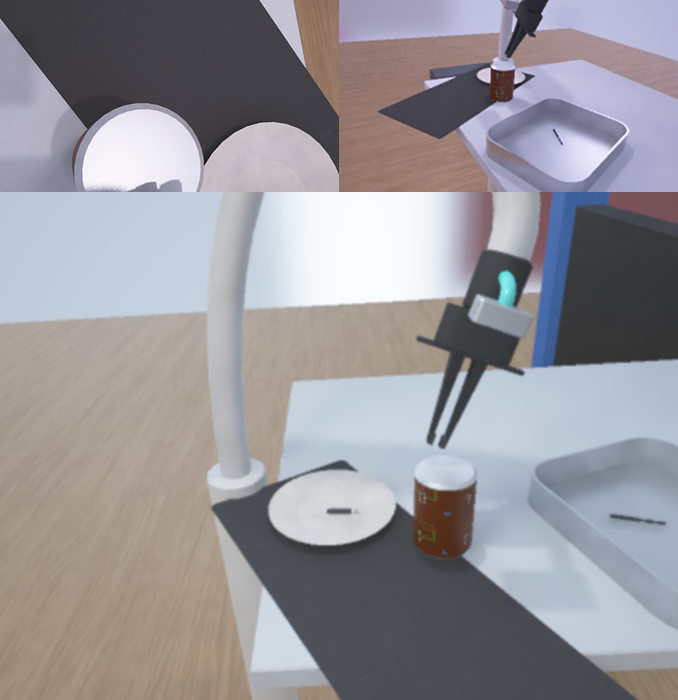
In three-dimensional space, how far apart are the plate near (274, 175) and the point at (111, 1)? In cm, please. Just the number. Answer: 23.3
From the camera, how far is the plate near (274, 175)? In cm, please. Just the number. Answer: 31.9
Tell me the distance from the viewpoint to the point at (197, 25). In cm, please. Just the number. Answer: 32.2
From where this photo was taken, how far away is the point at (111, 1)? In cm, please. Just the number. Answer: 29.8
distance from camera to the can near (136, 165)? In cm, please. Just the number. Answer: 17.4
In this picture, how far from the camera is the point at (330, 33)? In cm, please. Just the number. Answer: 156.2
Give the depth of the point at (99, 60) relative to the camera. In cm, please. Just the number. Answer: 28.7
